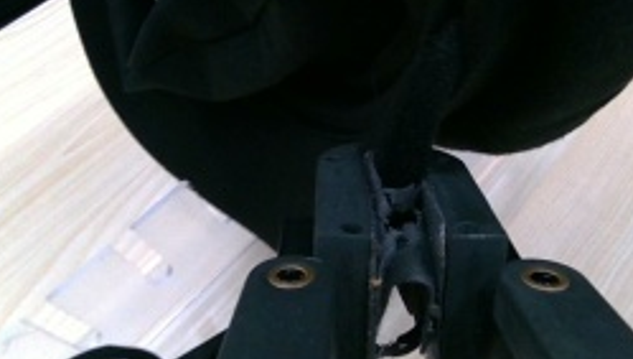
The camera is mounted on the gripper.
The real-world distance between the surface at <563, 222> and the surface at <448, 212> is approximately 206 mm.
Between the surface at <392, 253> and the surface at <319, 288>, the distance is 24 mm.
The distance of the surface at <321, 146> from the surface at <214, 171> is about 46 mm.
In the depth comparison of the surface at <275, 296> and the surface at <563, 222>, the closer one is the surface at <275, 296>.
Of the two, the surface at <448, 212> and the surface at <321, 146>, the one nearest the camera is the surface at <448, 212>.
